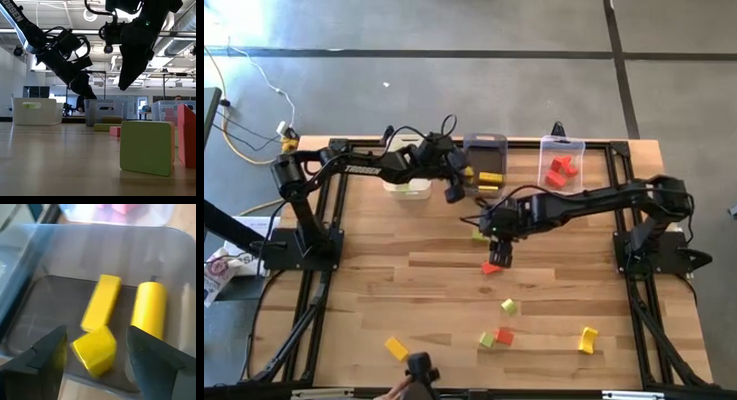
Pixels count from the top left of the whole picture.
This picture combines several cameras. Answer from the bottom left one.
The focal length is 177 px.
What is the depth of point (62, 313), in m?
0.218
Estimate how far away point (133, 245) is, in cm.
17.1
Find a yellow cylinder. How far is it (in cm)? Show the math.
Location: (149, 310)
Edges: (134, 306), (166, 312)
Size in pixels = √((166 - 134)² + (312 - 306)²) = 33 px
Physical size ≈ 3.1 cm
Distance = focal length · physical size / size in pixels = 177 · 3.1 / 33 = 16.6 cm
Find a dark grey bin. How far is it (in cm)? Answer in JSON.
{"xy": [183, 268], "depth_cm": 15.0}
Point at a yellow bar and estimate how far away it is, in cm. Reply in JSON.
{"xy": [102, 303], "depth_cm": 19.5}
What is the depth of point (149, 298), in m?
0.175
